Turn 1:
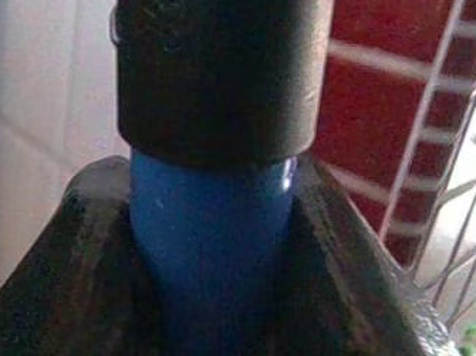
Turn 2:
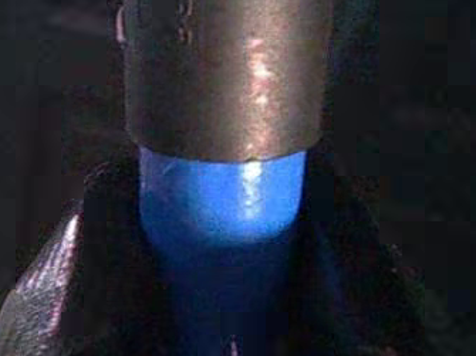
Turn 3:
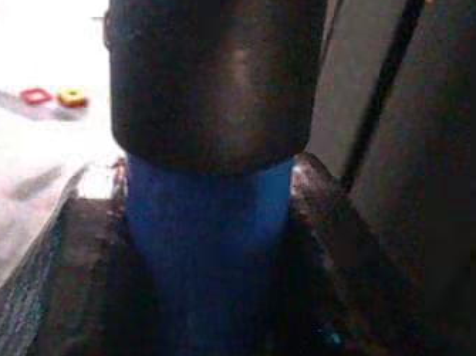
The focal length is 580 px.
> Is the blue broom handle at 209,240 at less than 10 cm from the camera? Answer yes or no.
yes
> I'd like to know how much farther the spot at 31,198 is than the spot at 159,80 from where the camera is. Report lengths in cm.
115.0 cm
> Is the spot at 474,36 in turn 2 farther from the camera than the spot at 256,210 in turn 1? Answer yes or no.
yes
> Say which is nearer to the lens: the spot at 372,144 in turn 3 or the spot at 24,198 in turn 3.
the spot at 372,144 in turn 3
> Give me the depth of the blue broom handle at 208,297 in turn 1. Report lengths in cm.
7.1 cm
